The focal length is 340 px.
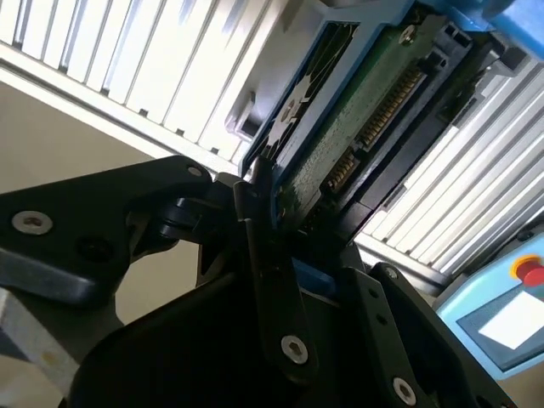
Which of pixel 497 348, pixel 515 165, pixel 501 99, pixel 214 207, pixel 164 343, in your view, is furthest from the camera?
pixel 497 348

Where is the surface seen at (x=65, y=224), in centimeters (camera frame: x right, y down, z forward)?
(-4.3, 0.5, 7.1)

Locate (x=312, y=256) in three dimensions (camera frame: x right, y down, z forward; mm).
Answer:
(15, 19, 118)

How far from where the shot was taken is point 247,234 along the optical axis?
9.4cm

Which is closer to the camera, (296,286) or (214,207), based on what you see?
(296,286)

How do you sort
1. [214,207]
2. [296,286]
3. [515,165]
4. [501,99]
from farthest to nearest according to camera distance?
[515,165] > [501,99] > [214,207] > [296,286]

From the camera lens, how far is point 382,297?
0.316 feet

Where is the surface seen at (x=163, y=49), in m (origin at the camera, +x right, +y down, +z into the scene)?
(-0.103, -0.146, 0.321)

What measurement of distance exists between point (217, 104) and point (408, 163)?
0.905ft

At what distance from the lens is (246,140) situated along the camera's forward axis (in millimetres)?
359

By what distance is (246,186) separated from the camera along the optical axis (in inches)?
4.91

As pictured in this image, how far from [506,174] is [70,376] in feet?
1.452

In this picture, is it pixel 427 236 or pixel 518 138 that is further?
pixel 427 236

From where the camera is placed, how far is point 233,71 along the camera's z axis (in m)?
0.330

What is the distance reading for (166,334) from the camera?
0.066 meters

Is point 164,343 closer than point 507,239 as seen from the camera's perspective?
Yes

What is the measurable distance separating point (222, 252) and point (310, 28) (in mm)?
259

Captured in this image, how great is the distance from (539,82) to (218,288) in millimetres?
398

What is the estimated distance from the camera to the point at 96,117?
13.88 inches

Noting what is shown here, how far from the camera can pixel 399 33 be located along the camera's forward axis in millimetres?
104

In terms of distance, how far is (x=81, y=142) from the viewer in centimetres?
36.9

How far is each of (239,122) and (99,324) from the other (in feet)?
0.986

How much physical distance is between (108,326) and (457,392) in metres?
0.083
